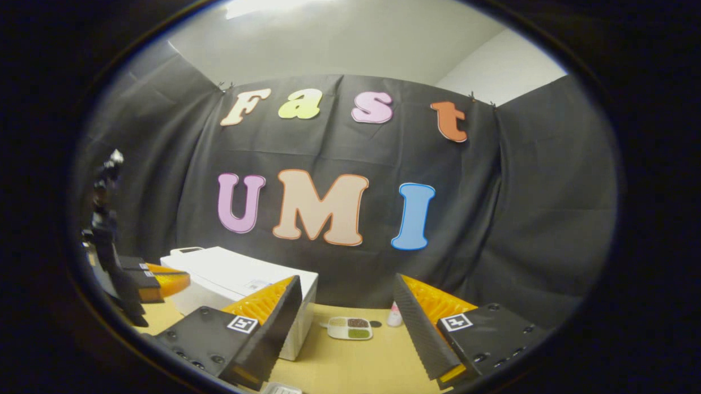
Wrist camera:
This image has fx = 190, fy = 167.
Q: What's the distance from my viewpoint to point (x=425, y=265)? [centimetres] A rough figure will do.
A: Roughly 68 cm.
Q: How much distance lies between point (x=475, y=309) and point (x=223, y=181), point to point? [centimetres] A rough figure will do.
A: They're about 98 cm apart.
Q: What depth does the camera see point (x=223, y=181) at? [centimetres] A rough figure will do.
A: The depth is 74 cm.
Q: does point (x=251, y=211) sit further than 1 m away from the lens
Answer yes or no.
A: no
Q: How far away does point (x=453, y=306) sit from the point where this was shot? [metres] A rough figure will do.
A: Looks like 0.08 m.
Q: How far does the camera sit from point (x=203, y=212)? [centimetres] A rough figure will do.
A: 71 cm, roughly.
